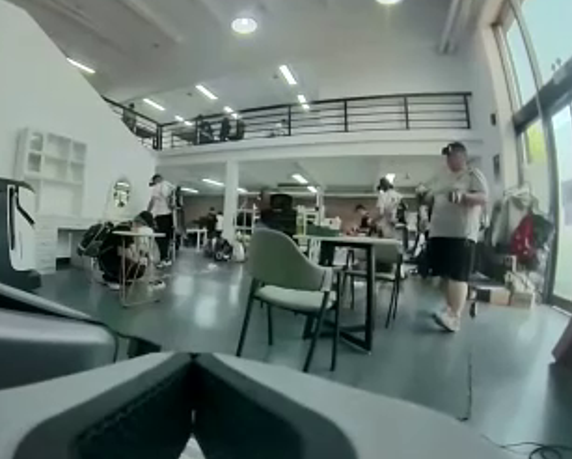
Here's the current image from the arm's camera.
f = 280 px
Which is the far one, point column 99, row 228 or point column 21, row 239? Point column 99, row 228.
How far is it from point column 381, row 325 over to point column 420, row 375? About 0.92 metres.
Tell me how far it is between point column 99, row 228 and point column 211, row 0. About 5.67 metres.
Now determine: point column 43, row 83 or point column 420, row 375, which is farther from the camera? Point column 43, row 83.
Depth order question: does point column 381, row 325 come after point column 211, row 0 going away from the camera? No.
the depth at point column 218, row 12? About 5.29 metres.
